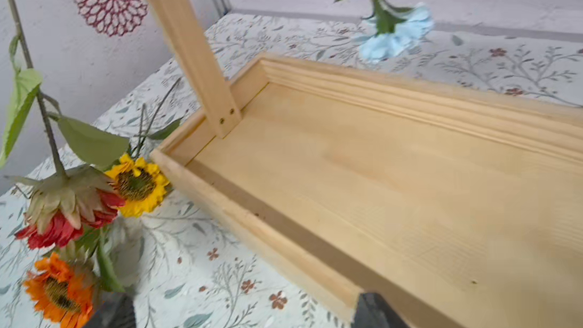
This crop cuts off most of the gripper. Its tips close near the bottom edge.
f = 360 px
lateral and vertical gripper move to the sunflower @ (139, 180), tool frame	left by 0.147 metres / down by 0.211 metres
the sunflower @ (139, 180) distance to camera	0.492 metres
